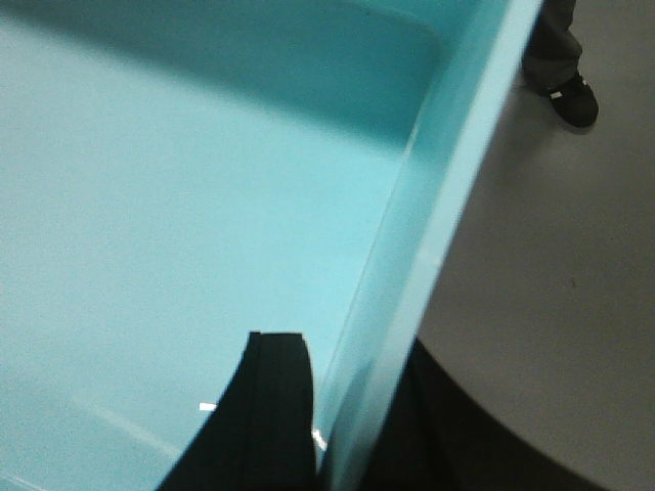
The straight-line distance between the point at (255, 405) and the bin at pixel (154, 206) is 13 cm.
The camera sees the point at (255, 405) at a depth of 8 cm.
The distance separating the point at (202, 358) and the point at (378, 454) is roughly 13 cm.
